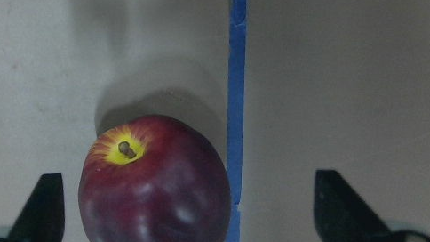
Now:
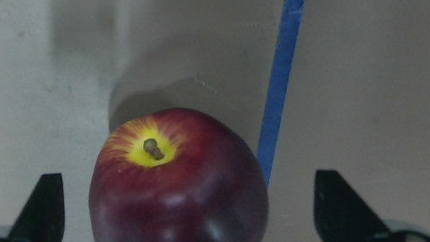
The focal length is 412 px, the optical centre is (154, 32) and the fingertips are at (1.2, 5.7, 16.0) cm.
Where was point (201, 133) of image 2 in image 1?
[164, 133]
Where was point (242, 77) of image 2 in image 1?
[204, 85]
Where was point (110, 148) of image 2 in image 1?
[93, 152]
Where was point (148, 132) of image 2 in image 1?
[123, 136]
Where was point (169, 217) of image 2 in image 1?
[139, 204]
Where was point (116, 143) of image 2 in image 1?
[97, 148]
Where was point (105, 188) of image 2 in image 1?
[88, 185]
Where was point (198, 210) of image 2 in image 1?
[164, 197]
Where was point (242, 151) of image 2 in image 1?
[200, 144]
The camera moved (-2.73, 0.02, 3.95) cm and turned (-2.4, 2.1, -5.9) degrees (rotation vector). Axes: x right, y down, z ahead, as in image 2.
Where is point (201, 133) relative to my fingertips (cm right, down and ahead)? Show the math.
In image 1: (164, 133)
Lens distortion: small
Without the rotation = (164, 133) rotated by (2.4, -2.1, 5.9) degrees = (139, 115)
Shift in x = 139 - 201 = -62 px
Pixels from centre = 139 - 154 = -15 px
Depth = (focal length * move right - pixels from centre * move ahead) / shift = (412 * (-2.73) - (-15) * 3.95) / (-62) = (-1124.76 - (-59.25)) / (-62) = -1065.51 / (-62) = 17.2 cm
Right of the camera = (x - centre x) * depth / focal length = (201 - 154) * 17.2 / 412 = 2.0 cm
Down from the camera = (y - centre y) * depth / focal length = (133 - 32) * 17.2 / 412 = 4.2 cm
Offset = (right, down, depth) - fingertips = (2.0, 4.2, 17.2) - (1.2, 5.7, 16.0) = (0.8, -1.5, 1.2) cm
Is that point where the fingertips would close? maybe
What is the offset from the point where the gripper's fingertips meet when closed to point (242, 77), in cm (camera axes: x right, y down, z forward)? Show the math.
In image 1: (204, 85)
Lens distortion: small
Without the rotation = (204, 85) rotated by (2.4, -2.1, 5.9) degrees = (184, 71)
Shift in x = 184 - 242 = -58 px
Pixels from centre = 184 - 154 = 30 px
Depth = (focal length * move right - pixels from centre * move ahead) / shift = (412 * (-2.73) - 30 * 3.95) / (-58) = (-1124.76 - 118.5) / (-58) = -1243.26 / (-58) = 21.4 cm
Right of the camera = (x - centre x) * depth / focal length = (242 - 154) * 21.4 / 412 = 4.6 cm
Down from the camera = (y - centre y) * depth / focal length = (77 - 32) * 21.4 / 412 = 2.3 cm
Offset = (right, down, depth) - fingertips = (4.6, 2.3, 21.4) - (1.2, 5.7, 16.0) = (3.4, -3.4, 5.4) cm
Is that point where the fingertips would close? no
